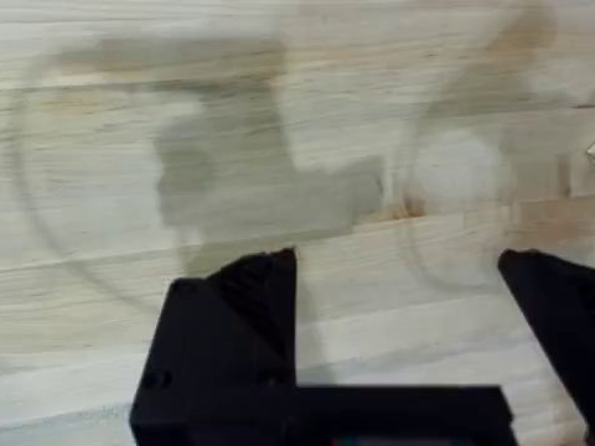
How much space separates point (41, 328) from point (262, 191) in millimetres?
219

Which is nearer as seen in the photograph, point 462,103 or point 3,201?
point 3,201

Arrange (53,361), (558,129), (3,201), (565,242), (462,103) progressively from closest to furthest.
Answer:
1. (3,201)
2. (53,361)
3. (462,103)
4. (558,129)
5. (565,242)

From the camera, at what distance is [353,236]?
1.389 feet

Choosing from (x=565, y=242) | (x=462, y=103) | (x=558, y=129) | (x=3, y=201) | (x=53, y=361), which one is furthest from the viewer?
(x=565, y=242)

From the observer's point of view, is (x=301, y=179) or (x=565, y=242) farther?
(x=565, y=242)

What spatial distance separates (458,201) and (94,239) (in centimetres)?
33.3

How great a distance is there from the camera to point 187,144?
373 millimetres

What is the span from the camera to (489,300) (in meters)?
0.47

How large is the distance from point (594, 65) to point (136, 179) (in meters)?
0.44

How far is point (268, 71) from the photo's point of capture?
1.232ft

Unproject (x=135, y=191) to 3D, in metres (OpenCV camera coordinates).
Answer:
(-0.133, -0.026, 0.372)

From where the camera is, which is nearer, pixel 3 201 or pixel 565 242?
pixel 3 201

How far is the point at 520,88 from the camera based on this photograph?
1.408 feet

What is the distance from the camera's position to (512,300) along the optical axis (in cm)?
47.8

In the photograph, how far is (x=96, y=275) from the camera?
37.9 cm

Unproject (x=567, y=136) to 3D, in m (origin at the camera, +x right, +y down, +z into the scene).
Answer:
(0.269, -0.086, 0.452)

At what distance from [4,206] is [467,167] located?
0.40m

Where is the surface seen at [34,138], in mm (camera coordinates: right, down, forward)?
(-203, -65, 348)

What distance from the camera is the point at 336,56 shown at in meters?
0.39

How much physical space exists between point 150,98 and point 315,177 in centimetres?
15.2

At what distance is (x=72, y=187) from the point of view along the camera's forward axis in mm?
361

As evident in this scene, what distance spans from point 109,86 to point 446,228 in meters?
0.33
